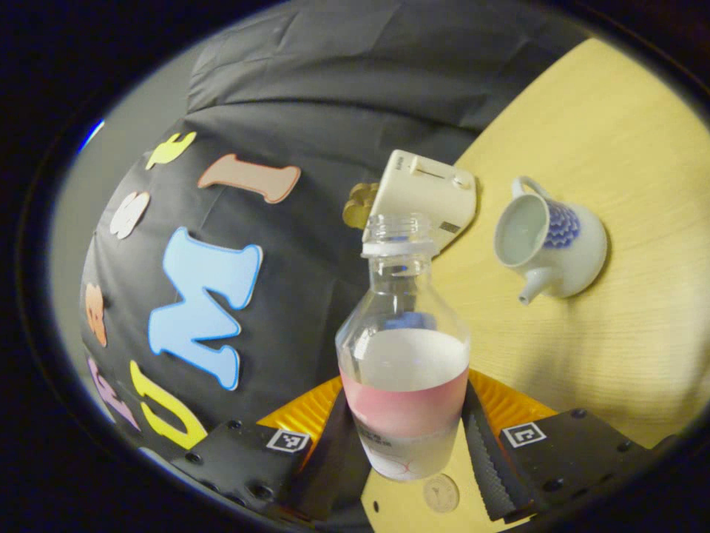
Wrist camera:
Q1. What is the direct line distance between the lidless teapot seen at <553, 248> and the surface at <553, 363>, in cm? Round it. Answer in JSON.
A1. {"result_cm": 12}

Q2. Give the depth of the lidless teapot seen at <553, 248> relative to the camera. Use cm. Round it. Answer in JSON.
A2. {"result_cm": 11}

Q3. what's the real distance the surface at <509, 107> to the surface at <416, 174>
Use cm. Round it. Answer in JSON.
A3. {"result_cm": 27}

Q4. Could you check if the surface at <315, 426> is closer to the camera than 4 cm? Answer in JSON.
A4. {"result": false}

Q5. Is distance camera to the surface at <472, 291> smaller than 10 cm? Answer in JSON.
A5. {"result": false}

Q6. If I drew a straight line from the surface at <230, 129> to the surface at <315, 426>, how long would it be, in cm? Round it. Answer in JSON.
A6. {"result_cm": 73}

